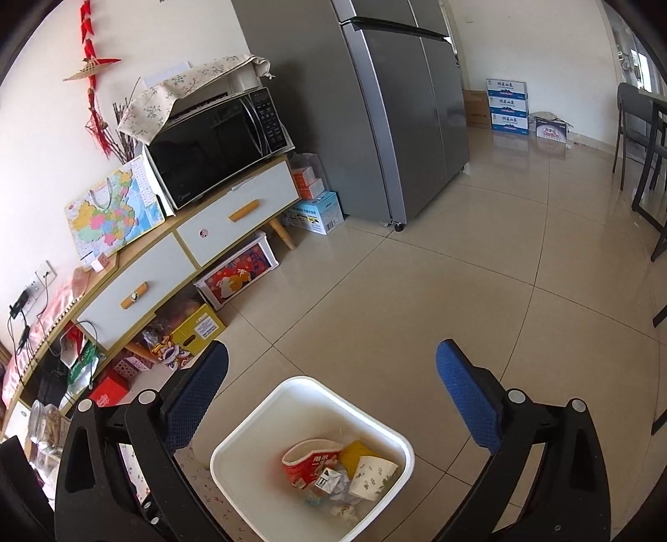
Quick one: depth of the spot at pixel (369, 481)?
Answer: About 13.2 in.
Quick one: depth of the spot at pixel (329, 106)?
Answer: About 31.1 in.
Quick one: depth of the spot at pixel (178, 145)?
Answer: About 22.9 in.
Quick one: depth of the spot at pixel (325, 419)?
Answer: About 15.9 in.
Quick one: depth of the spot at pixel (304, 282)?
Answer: About 36.7 in.
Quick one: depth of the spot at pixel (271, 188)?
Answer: About 35.4 in.
